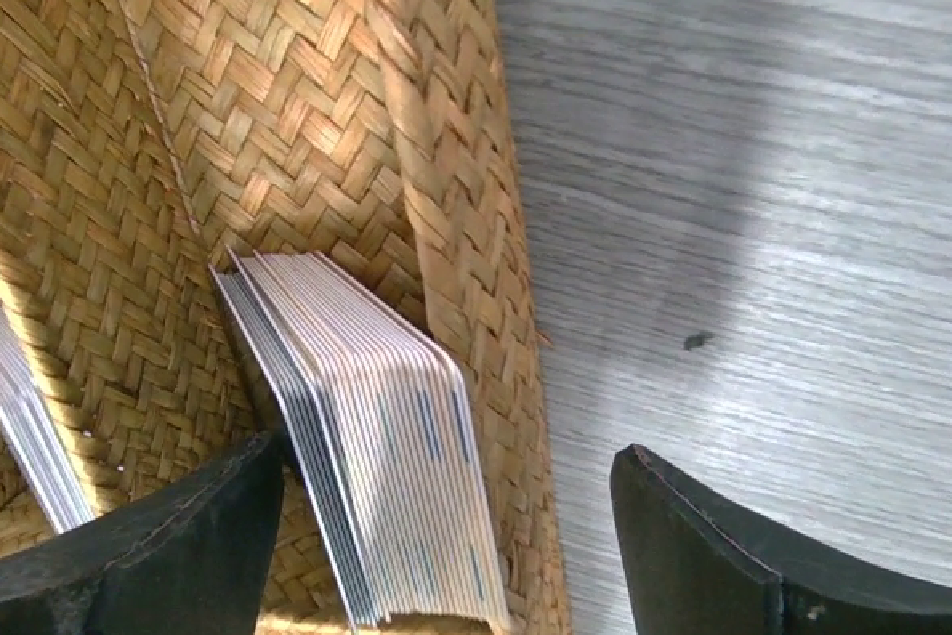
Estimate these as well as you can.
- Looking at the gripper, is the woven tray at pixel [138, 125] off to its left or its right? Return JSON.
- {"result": "left"}
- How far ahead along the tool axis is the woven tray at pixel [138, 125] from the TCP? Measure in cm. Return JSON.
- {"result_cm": 6.1}
